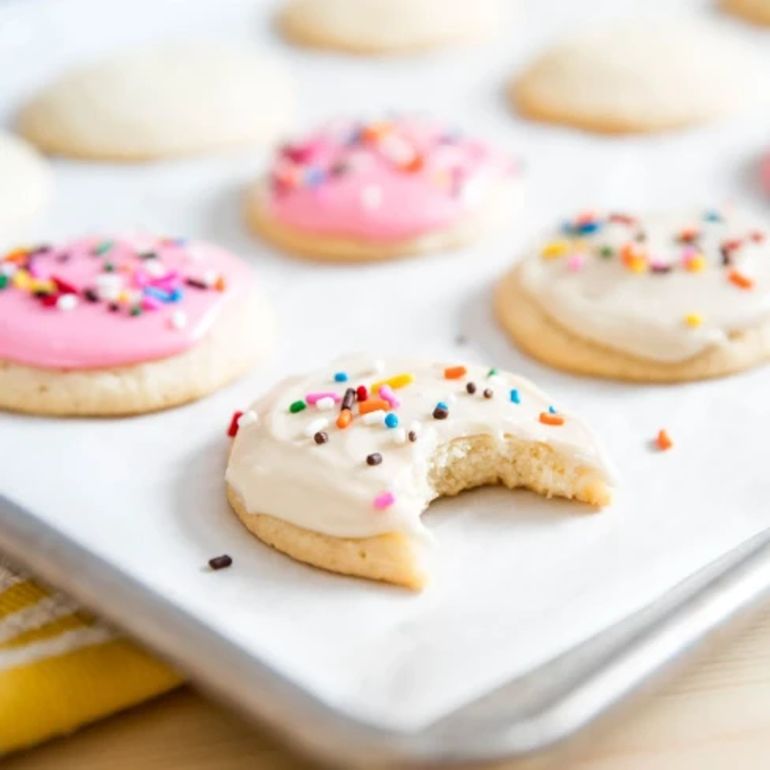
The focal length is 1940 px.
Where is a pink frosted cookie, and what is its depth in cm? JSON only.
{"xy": [382, 191], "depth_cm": 46.5}
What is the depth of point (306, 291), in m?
0.447
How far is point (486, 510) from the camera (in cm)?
36.8
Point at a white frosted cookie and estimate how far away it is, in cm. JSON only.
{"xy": [398, 459], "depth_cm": 35.9}
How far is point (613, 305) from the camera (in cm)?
41.3
